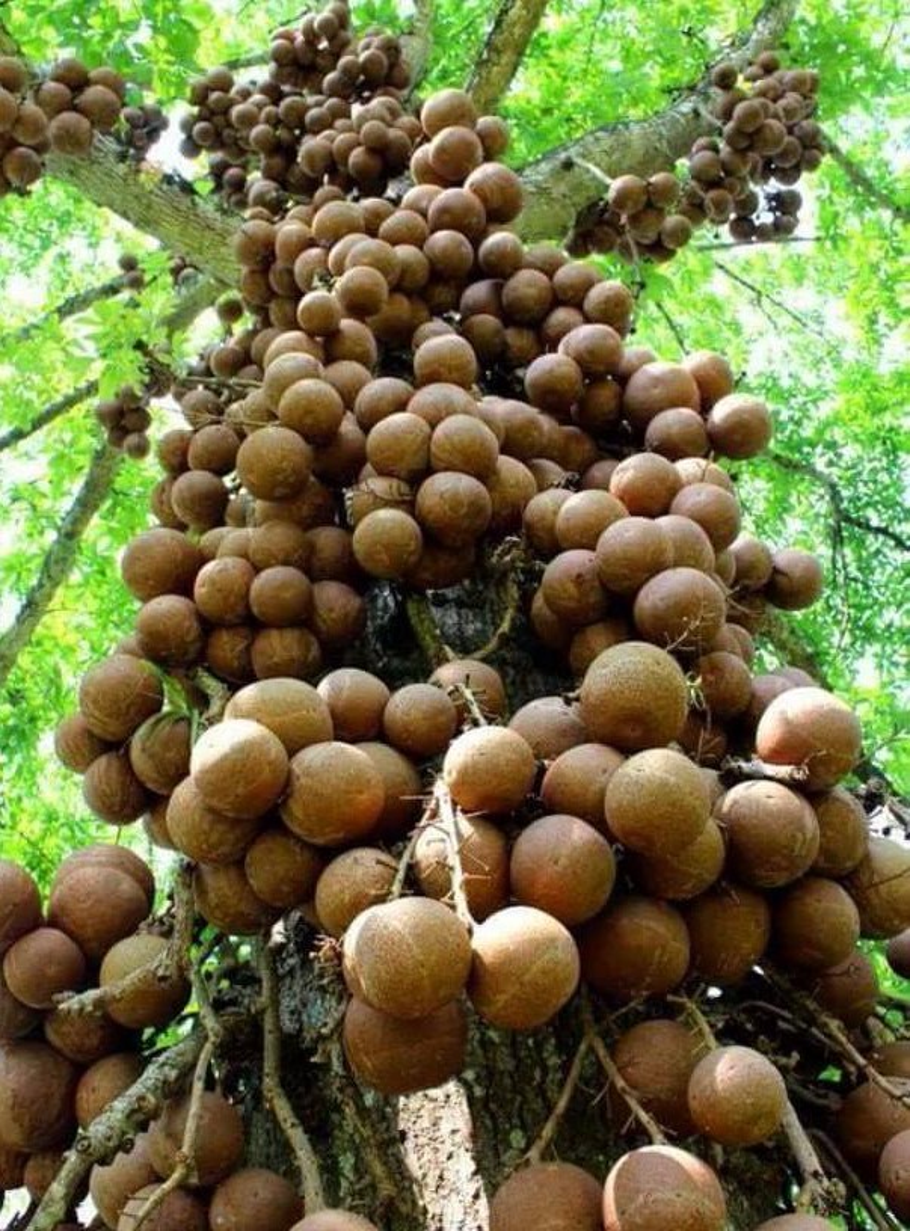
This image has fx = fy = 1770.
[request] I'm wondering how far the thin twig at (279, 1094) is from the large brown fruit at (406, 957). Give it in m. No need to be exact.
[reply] 0.5 metres
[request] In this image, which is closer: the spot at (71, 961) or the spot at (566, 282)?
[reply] The spot at (71, 961)
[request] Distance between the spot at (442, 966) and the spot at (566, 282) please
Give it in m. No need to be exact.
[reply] 1.9 metres
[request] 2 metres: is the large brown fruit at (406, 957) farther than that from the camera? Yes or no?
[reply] Yes
